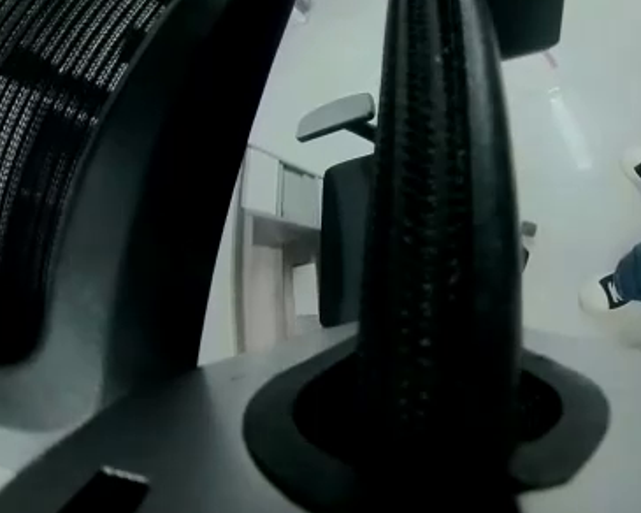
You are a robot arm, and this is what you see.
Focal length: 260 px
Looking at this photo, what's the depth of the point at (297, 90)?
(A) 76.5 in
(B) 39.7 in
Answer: (A)
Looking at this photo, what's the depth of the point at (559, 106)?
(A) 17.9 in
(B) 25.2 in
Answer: (B)
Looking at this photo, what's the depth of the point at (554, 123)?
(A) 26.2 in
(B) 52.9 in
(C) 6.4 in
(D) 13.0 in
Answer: (A)
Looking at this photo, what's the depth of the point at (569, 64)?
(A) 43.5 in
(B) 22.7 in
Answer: (B)
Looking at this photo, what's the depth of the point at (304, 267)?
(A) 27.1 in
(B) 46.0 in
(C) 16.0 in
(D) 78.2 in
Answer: (B)
